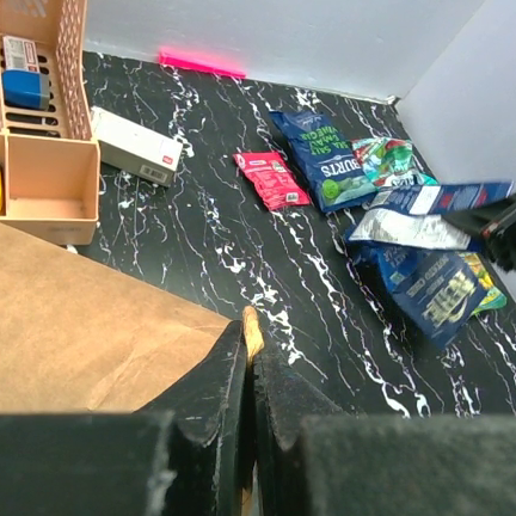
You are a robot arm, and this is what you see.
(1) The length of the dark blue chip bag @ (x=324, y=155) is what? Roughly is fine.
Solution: Around 0.18 m.
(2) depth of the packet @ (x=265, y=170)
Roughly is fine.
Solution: Around 0.69 m.
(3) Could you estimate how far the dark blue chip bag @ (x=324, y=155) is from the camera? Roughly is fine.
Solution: Around 0.73 m.
